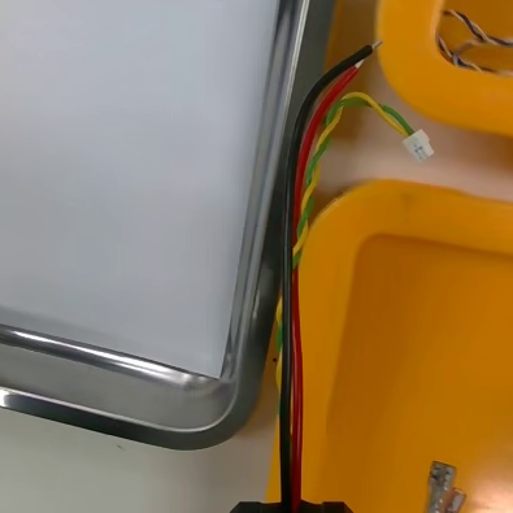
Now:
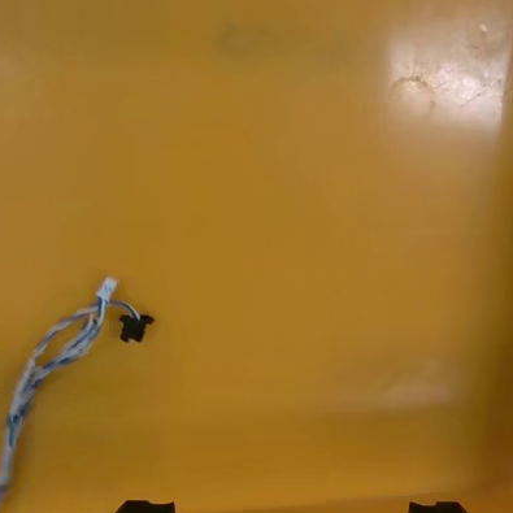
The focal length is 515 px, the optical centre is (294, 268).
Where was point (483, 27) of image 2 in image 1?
out of view
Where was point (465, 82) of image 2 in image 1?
out of view
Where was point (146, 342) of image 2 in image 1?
out of view
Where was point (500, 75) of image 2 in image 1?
out of view
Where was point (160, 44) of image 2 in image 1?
out of view
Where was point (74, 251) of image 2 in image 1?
out of view
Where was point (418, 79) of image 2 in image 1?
out of view
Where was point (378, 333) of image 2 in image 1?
out of view
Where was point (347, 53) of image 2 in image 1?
out of view
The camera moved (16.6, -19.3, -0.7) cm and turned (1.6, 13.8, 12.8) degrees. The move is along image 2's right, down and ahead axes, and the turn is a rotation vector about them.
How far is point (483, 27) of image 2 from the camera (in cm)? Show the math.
Same point in image 1: out of view, so can't triangulate
Depth ≈ 20.0 cm
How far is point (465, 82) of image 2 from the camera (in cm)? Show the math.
Same point in image 1: out of view, so can't triangulate
Depth ≈ 20.4 cm
